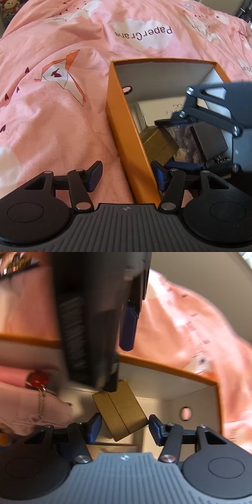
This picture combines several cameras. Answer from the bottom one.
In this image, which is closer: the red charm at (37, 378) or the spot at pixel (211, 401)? the red charm at (37, 378)
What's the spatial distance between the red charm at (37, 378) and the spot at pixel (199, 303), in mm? approximately 464 mm
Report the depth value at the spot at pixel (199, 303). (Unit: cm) approximately 36.8 cm
